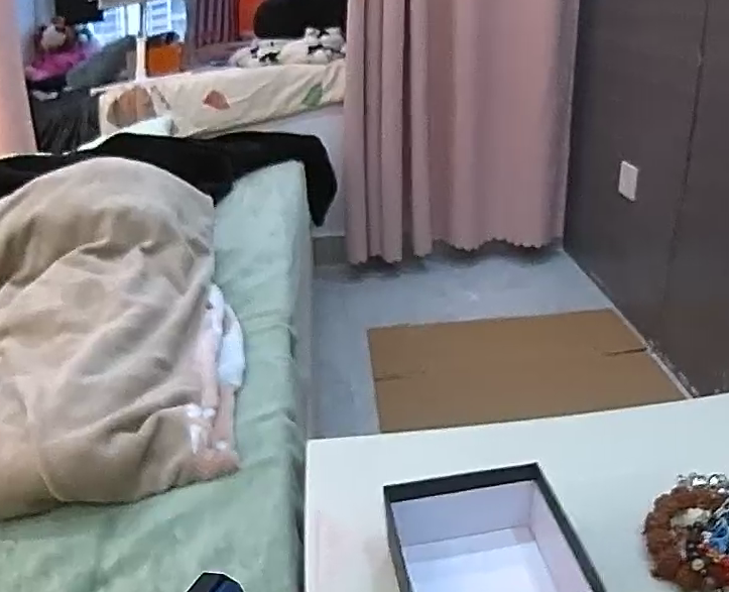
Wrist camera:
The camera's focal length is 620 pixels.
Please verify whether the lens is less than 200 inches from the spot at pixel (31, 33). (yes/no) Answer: yes
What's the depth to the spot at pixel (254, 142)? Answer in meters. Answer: roughly 1.406 meters
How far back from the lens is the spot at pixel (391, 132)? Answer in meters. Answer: roughly 1.705 meters
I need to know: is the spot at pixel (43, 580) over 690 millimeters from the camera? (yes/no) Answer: no
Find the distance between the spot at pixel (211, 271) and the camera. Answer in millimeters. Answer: roughly 804 millimeters
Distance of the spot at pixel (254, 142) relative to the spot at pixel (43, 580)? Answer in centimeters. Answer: roughly 116.0 centimeters
